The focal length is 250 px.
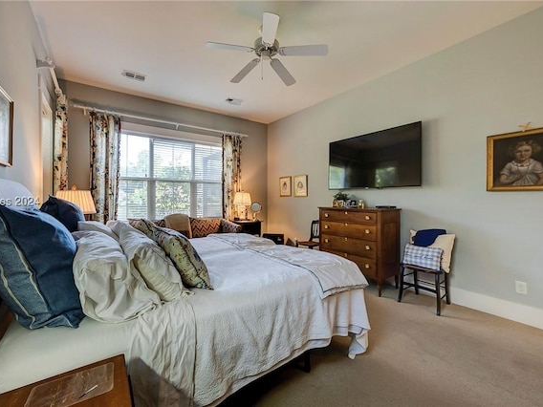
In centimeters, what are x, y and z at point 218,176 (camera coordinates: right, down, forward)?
(-111, -57, 522)

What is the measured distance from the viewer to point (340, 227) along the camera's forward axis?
3.54m

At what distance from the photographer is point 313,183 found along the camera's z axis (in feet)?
15.5

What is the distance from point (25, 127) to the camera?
2007 millimetres

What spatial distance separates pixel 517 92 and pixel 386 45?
4.51ft

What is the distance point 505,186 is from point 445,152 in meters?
0.71

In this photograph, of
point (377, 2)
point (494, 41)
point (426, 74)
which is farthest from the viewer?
point (426, 74)

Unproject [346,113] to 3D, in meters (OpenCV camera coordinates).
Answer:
(1.23, -1.48, 4.07)

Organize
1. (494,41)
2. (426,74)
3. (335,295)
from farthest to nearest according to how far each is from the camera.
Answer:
(426,74), (494,41), (335,295)

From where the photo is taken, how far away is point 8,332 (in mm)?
996

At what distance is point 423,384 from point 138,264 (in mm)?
1936

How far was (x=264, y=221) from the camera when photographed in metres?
5.78

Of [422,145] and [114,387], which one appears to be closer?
[114,387]

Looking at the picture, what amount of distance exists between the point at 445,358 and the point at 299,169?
369cm

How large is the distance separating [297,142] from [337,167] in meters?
1.28

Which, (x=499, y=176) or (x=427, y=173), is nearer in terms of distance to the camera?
(x=499, y=176)

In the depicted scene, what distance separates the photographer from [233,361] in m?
1.27

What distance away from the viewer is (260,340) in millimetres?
1358

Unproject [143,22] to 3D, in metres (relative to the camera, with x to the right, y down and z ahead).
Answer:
(-1.27, -1.80, 2.47)

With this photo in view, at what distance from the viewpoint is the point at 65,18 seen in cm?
241

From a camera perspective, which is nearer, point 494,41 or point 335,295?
point 335,295

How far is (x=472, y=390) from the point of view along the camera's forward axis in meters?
1.59

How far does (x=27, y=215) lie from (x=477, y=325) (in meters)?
3.49
